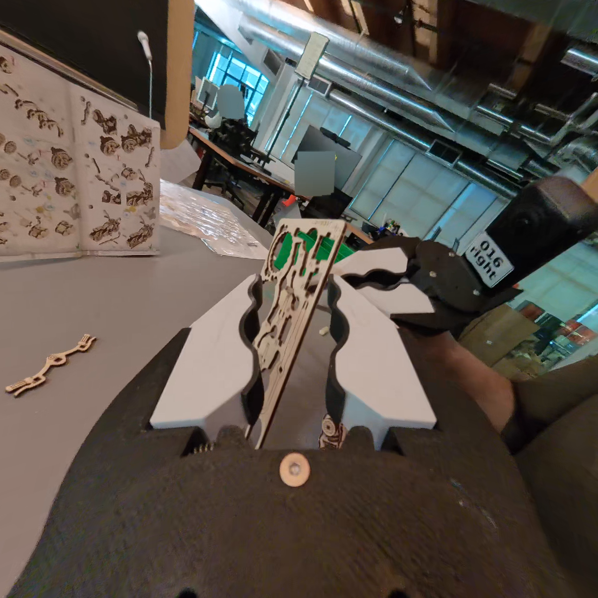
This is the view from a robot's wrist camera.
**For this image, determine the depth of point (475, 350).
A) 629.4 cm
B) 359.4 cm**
B)

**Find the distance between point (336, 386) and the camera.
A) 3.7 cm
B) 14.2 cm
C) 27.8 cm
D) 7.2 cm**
D)

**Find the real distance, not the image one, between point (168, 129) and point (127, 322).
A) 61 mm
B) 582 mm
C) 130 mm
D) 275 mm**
D)

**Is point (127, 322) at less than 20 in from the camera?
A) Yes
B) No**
A)

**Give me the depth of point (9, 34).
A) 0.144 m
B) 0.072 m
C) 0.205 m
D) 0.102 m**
C)

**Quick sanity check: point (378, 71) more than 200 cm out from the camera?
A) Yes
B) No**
A)

